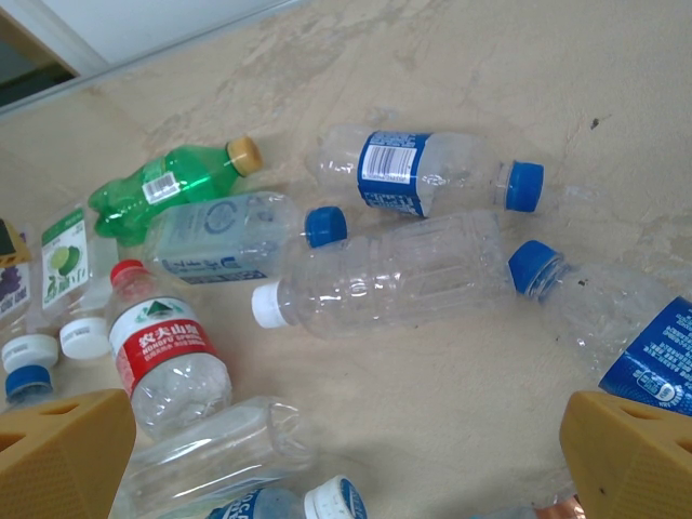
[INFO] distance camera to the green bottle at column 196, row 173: 0.35 m
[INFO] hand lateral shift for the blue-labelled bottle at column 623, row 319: Right: 0.13 m
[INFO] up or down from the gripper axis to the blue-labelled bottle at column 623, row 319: Down
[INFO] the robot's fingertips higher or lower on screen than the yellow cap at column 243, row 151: Lower
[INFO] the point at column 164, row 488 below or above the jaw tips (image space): Below
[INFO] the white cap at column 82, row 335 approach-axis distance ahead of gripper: 0.21 m
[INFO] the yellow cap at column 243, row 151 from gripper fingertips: 0.30 m
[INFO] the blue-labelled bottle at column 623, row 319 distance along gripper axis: 0.09 m
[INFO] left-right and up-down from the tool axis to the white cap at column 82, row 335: Left: 0.22 m, then down: 0.14 m
